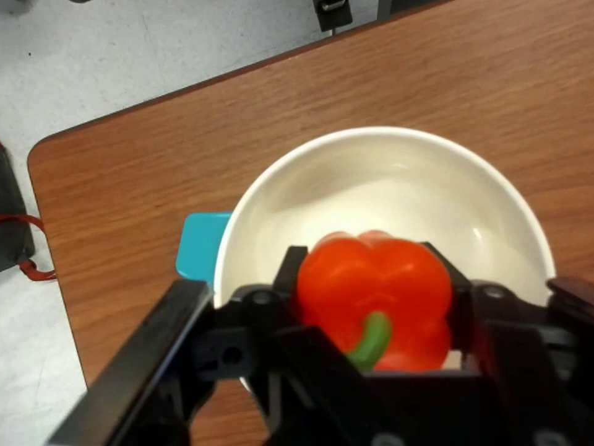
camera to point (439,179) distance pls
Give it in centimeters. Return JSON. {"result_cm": 20.5}
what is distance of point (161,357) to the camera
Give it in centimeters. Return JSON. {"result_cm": 9.7}
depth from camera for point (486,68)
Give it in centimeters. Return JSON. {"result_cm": 22.2}
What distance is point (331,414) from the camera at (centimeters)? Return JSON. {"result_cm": 7.5}
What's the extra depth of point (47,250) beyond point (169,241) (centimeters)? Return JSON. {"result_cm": 79.4}
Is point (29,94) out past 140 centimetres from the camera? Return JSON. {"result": false}
